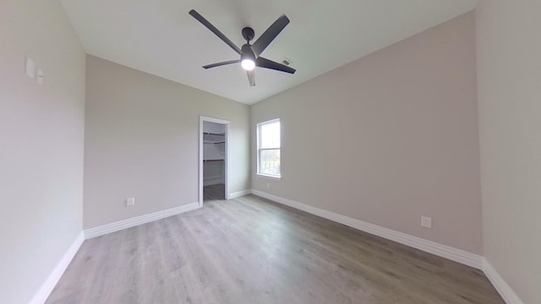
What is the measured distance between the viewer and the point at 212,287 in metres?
1.49

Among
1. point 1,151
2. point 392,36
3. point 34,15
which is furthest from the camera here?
point 392,36

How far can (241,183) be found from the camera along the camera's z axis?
4514mm

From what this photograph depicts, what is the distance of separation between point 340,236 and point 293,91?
9.25 ft

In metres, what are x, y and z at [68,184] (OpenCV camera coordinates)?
(-2.27, 0.37, 1.91)

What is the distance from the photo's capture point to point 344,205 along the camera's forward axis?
2.73 meters

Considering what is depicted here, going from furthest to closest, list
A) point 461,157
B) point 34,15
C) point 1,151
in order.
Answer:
point 461,157 → point 34,15 → point 1,151

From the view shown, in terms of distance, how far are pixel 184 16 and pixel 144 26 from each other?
529 mm

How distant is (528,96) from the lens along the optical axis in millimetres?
1120

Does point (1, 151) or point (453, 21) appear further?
point (453, 21)

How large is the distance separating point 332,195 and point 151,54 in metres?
3.55

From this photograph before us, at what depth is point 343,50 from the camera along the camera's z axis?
2337 mm

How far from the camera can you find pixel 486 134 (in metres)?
1.54

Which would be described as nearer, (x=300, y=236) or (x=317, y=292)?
(x=317, y=292)

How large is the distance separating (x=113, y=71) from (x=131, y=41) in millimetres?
819

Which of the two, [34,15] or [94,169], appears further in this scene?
[94,169]

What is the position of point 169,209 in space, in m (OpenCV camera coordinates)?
(-1.91, 1.08, 3.19)

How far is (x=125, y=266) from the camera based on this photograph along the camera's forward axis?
5.84 ft

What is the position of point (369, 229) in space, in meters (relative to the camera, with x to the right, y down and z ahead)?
(1.44, 1.13, 2.42)

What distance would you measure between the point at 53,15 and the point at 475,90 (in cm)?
410

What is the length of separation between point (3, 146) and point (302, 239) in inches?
106

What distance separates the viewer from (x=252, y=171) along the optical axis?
15.4 feet

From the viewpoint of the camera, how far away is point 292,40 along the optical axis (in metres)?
2.12
